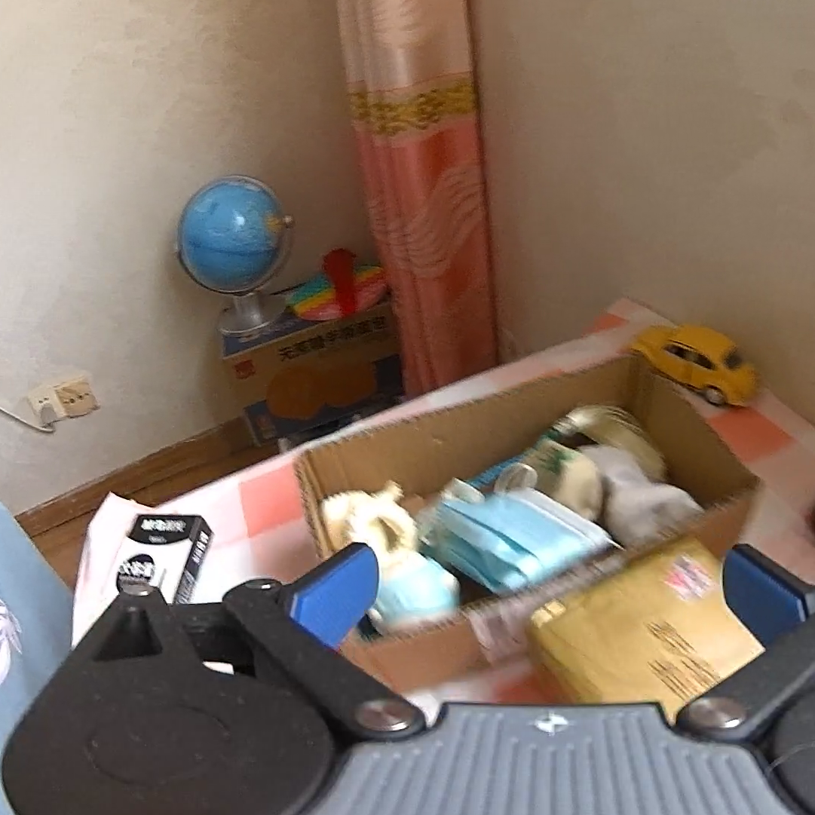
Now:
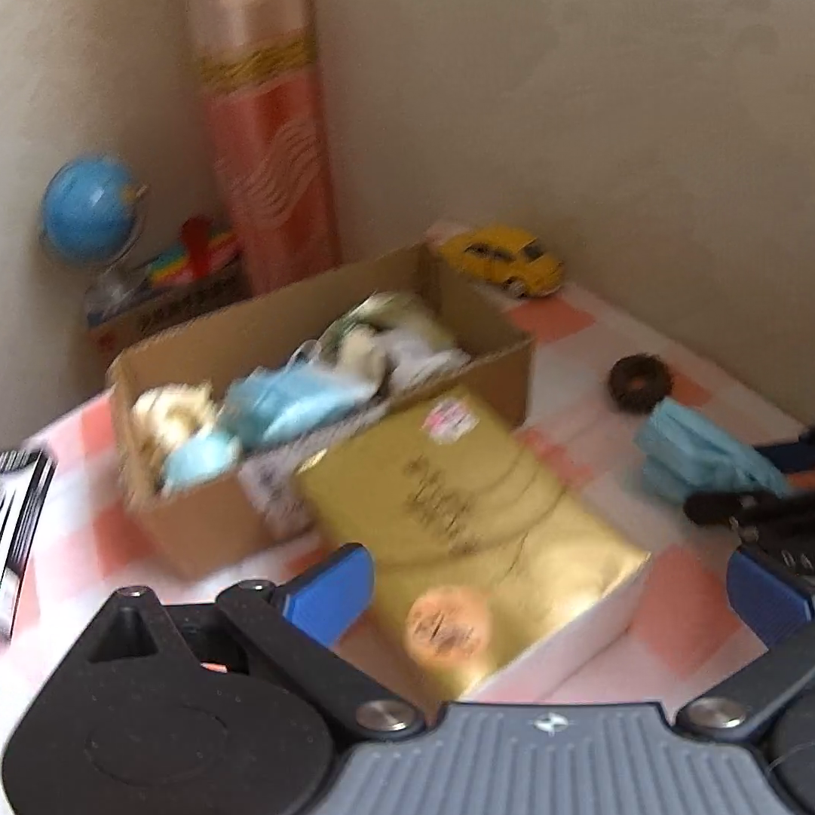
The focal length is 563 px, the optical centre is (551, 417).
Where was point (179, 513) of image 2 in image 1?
[395, 653]
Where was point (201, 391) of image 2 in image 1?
[391, 495]
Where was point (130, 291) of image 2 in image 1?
[272, 319]
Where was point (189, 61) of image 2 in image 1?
[337, 90]
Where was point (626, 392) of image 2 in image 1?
out of view
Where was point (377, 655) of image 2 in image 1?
hidden
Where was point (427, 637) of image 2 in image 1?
hidden
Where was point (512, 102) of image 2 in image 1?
[714, 194]
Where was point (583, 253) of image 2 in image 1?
[779, 363]
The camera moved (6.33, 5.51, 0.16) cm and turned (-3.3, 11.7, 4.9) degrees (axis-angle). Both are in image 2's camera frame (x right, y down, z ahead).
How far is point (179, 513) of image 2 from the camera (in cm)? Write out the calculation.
In image 1: (395, 653)
Lens distortion: too large to triangulate
Estimated depth ≈ 21.1 cm
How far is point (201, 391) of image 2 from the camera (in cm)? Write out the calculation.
In image 1: (391, 495)
Lens distortion: too large to triangulate
Estimated depth ≈ 29.0 cm
